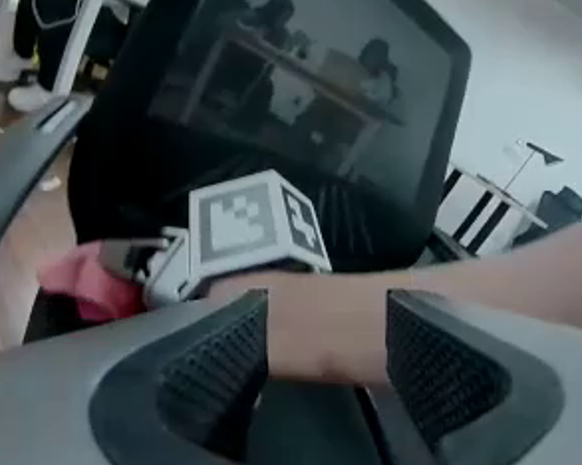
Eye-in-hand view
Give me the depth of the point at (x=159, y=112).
25.5 centimetres
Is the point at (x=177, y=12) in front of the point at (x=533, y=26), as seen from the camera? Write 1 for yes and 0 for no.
1
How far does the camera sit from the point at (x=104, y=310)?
24.4 centimetres
